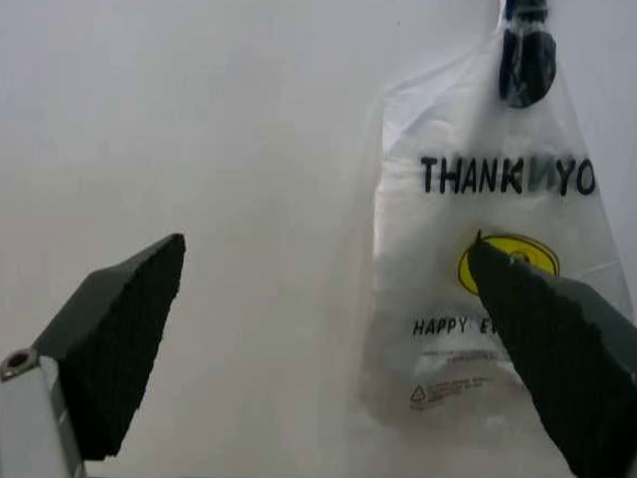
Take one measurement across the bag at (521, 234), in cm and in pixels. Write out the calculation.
Actual span ≈ 27.7 cm
Endpoints: (374, 223), (613, 241)
Span in pixels = √((613 - 374)² + (241 - 223)²) = 240 px
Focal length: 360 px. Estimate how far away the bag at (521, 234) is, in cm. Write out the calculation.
Distance from the camera = focal length × actual span / span in pixels = 360 × 27.7 / 240 = 41.5 cm
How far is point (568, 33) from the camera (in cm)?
40.0
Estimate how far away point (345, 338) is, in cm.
47.9
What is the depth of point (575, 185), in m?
0.40
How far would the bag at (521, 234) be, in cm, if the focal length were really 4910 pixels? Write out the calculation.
Distance from the camera = focal length × actual span / span in pixels = 4910 × 27.7 / 240 = 566.7 cm
